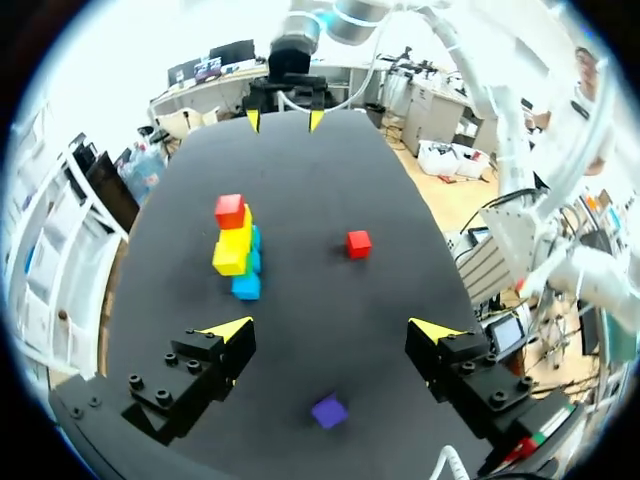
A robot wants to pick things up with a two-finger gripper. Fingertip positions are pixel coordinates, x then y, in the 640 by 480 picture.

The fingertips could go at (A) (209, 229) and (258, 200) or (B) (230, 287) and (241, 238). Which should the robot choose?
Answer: A

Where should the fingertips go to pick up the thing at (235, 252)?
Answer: [[206, 233], [261, 226]]

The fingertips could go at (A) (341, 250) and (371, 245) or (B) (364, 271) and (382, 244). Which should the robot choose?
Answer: A

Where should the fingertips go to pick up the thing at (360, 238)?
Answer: [[338, 249], [375, 254]]

